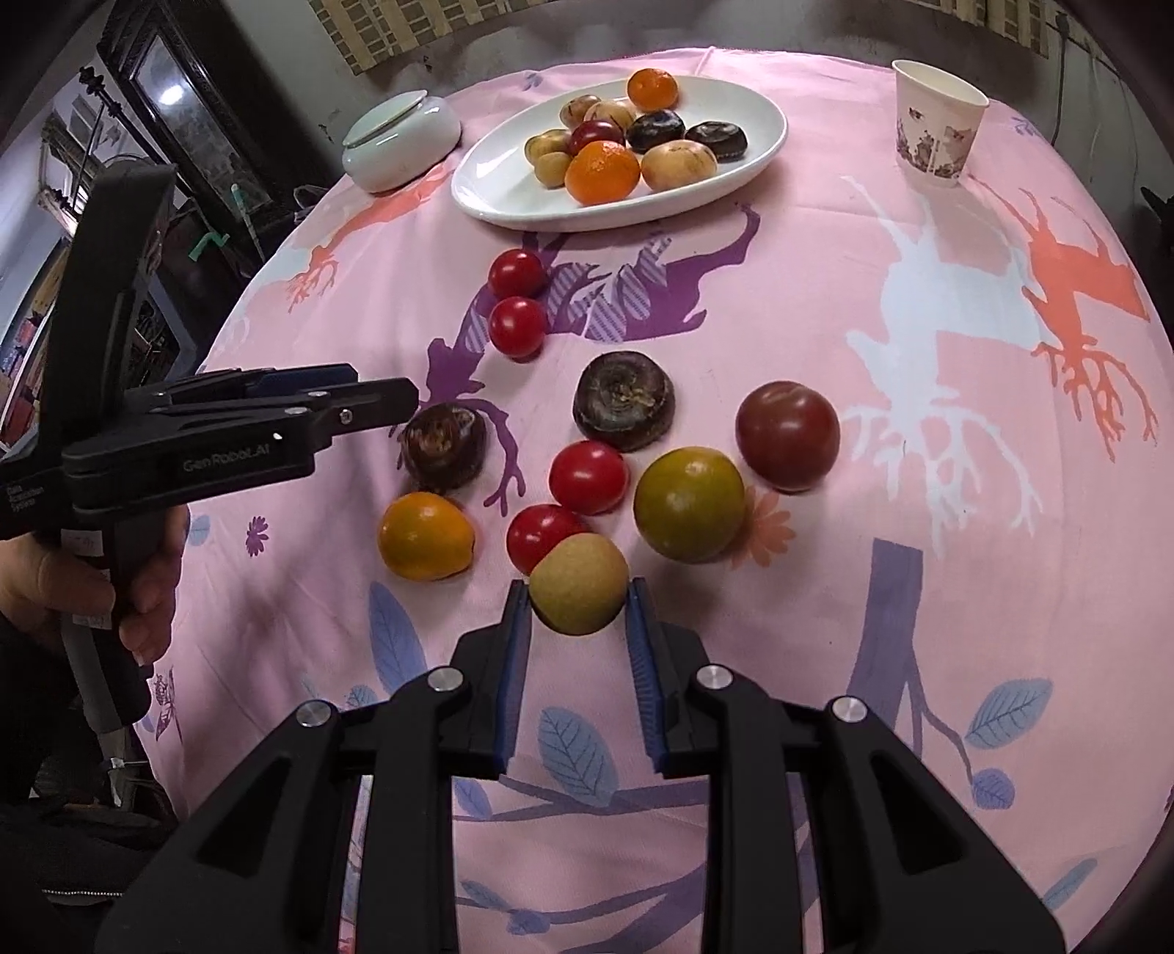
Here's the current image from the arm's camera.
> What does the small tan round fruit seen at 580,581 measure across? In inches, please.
~1.1 in.
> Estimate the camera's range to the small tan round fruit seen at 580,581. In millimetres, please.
~110 mm.
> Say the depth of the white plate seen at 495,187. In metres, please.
~0.300 m.
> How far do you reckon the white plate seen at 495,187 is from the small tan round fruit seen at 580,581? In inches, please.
~12.9 in.
